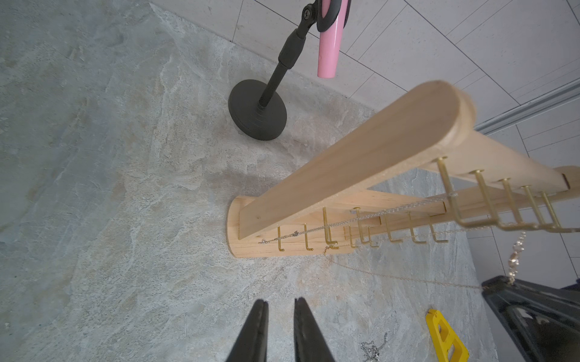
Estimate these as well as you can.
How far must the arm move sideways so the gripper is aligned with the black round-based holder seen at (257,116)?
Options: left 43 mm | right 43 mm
left 43 mm
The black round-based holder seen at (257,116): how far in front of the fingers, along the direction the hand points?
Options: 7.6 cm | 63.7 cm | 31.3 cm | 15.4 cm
31.3 cm
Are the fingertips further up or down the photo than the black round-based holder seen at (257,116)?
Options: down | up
down
